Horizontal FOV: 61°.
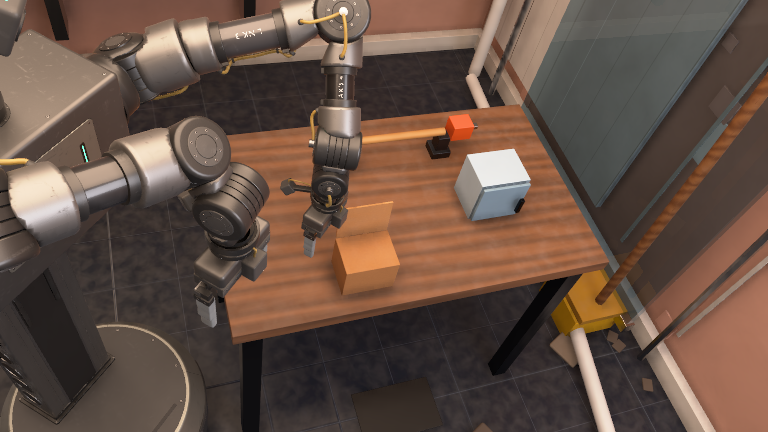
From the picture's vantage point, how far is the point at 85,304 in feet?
5.37

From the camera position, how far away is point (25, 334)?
146.1 centimetres

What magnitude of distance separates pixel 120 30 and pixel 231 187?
240.1 cm

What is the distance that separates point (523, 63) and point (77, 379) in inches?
89.94

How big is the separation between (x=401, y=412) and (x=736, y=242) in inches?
48.30

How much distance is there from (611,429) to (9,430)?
1865mm

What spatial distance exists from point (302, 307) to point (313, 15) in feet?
2.26

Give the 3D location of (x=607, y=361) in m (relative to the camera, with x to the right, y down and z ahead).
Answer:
(0.853, 0.556, 2.486)

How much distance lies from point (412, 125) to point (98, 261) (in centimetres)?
129.0

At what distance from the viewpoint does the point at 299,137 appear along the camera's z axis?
5.981 feet

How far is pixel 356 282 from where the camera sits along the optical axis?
1.51 m

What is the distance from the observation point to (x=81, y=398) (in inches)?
72.36

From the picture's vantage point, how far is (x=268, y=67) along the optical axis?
10.278ft

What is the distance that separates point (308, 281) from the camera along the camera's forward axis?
1.56 meters

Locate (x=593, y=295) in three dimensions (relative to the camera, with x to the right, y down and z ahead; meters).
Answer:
(0.792, 0.300, 2.460)

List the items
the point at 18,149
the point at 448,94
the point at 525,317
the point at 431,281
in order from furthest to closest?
the point at 448,94, the point at 525,317, the point at 431,281, the point at 18,149

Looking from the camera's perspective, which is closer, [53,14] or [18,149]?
[18,149]

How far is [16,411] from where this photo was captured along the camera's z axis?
1789 millimetres

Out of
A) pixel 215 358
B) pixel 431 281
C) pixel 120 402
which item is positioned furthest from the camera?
pixel 215 358

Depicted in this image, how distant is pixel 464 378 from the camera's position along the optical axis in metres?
2.35

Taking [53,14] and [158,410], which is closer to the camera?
[158,410]

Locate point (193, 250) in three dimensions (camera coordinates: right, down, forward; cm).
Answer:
(-72.3, 13.1, 247.1)

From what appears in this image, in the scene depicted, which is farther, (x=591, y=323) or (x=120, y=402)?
(x=591, y=323)
